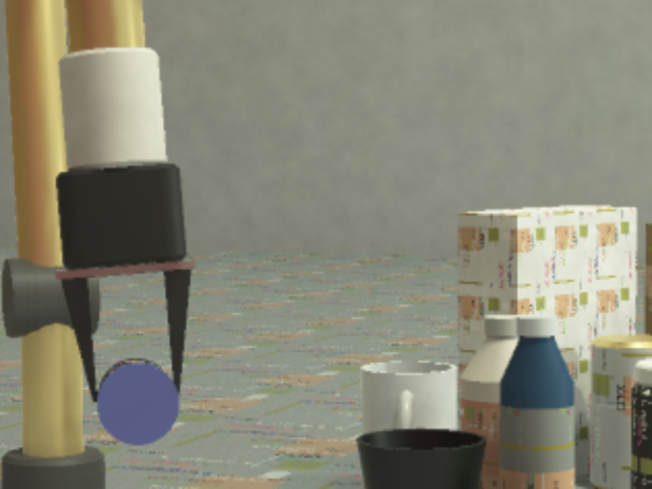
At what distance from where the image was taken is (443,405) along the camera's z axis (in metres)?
1.478

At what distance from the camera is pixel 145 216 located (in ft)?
3.844

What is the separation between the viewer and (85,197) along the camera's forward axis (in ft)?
3.831

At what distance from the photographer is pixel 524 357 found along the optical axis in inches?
52.43

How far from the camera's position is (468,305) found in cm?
153.7

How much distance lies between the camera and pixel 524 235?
150.2 centimetres

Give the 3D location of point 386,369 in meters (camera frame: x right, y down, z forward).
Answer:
(0.049, 0.103, 1.535)

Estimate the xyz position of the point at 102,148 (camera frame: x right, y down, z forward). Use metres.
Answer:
(-0.140, -0.060, 1.169)

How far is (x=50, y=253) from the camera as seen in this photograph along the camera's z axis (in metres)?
1.474

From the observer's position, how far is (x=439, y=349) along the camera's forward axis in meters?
2.471

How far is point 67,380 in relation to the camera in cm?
147.8

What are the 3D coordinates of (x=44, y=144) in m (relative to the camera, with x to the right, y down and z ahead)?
(-0.224, -0.080, 1.485)
